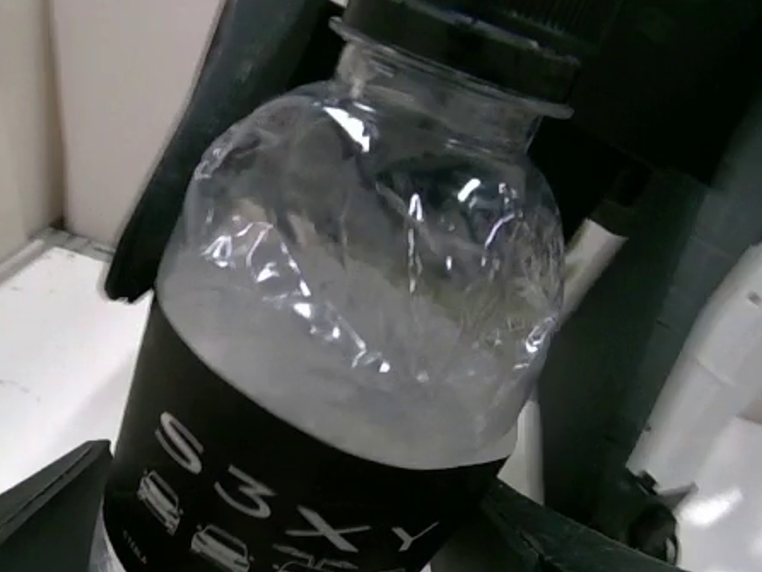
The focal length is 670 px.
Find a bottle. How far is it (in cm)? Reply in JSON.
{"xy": [357, 308], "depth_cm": 7.8}
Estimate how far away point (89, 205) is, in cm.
98.0
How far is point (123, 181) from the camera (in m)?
0.944
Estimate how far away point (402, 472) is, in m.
0.083
